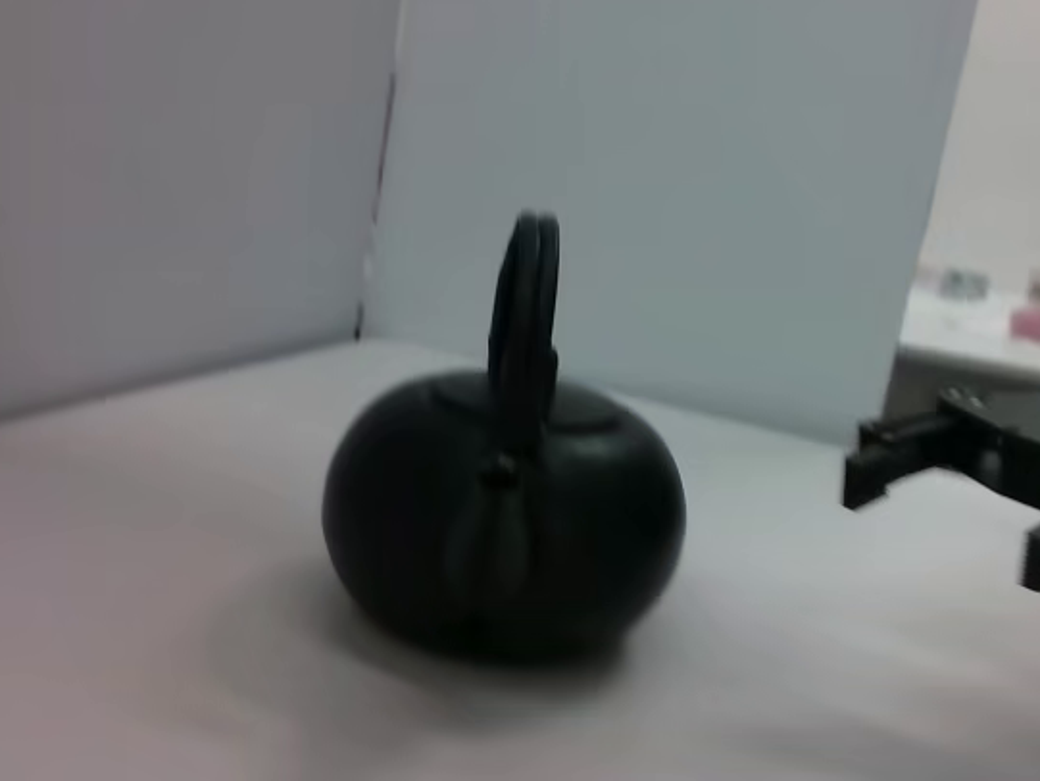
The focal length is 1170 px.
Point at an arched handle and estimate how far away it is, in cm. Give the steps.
Location: (523, 362)
Endpoints: (521, 453), (525, 214)
Span in pixels = √((525 - 521)² + (453 - 214)²) = 239 px
Physical span ≈ 8.4 cm
Distance = focal length × physical span / span in pixels = 1170 × 8.4 / 239 = 41.1 cm
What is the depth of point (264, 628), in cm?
41.0
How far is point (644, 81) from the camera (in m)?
0.819
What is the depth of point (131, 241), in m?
0.638
